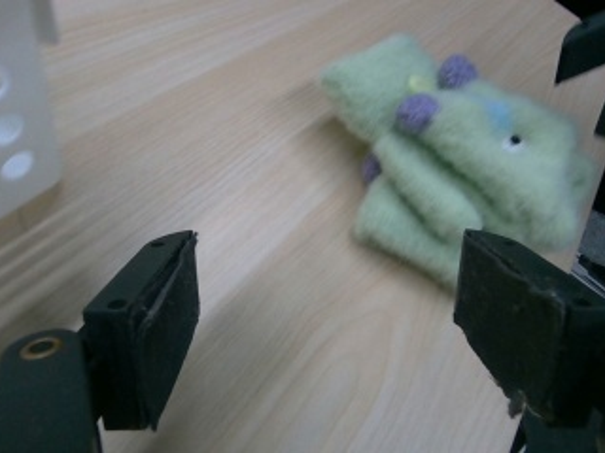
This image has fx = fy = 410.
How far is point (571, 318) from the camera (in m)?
0.06
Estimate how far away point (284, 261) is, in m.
0.15
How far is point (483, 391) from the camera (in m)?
0.15
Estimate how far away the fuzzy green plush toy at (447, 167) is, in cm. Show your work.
True span ≈ 10.5 cm
Opposite edges: (334, 106), (574, 236)
Apparent span = √((574 − 334)² + (236 − 106)²) = 273 px
Distance from the camera = focal length × true span ÷ apparent span = 410 × 10.5 ÷ 273 = 15.8 cm
